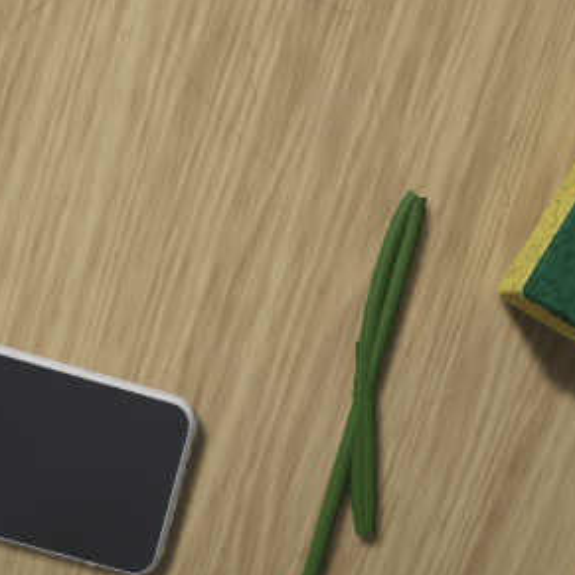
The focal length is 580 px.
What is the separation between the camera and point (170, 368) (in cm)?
22.8

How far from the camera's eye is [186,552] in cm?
22.6

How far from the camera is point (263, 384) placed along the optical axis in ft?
0.740

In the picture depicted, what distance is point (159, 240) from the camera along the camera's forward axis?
0.229 m

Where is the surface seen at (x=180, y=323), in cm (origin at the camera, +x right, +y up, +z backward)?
(-4.1, -1.5, -22.8)

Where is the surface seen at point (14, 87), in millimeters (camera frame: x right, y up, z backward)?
(-100, 71, -233)

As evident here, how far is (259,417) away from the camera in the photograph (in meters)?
0.225

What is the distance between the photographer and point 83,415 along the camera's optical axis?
221 mm

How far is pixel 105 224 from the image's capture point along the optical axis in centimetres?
23.0

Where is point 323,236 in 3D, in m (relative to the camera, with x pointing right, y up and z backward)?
(0.013, 0.018, -0.226)

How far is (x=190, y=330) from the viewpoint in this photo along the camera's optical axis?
228mm

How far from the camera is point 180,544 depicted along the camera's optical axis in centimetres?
22.6
